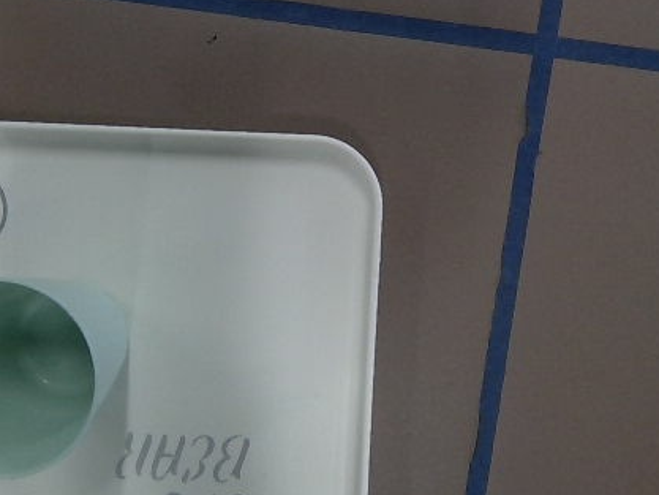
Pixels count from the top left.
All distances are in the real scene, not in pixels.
| point 3,35 / point 335,217 distance | 18.4 centimetres |
| sensor-to-point 335,217 distance | 35.5 centimetres |
| camera depth of point 433,321 | 36.2 centimetres |
| depth at point 591,233 | 36.1 centimetres |
| point 8,353 range from camera | 34.8 centimetres |
